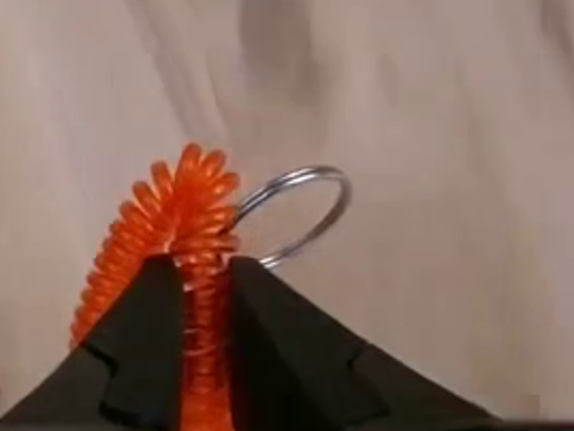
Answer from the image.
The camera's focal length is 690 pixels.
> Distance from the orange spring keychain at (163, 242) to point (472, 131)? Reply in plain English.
About 8.1 centimeters apart.
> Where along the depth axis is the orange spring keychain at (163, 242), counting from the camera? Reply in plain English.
Its depth is about 11.0 centimeters.
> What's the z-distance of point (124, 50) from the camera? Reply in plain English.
It's 17.3 centimeters away.
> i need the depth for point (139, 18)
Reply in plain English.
Maybe 17.3 centimeters.
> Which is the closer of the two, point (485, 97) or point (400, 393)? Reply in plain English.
Point (400, 393) is closer to the camera.
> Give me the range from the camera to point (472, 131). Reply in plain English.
It's roughly 16.1 centimeters from the lens.
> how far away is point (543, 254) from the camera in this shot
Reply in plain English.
15.8 centimeters or so.
